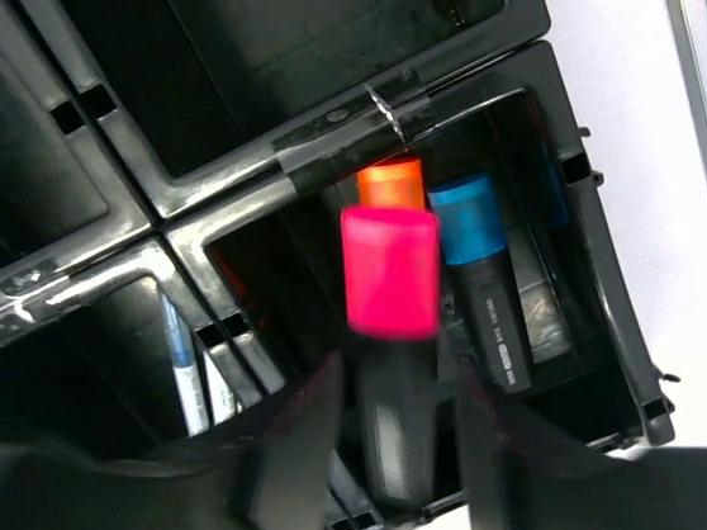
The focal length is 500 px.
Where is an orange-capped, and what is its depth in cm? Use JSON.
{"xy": [390, 184], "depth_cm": 18.7}
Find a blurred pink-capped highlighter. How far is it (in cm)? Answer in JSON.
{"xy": [390, 271], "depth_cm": 15.8}
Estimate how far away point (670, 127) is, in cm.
22.0
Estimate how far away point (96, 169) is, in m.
0.135
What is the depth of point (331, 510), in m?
0.183
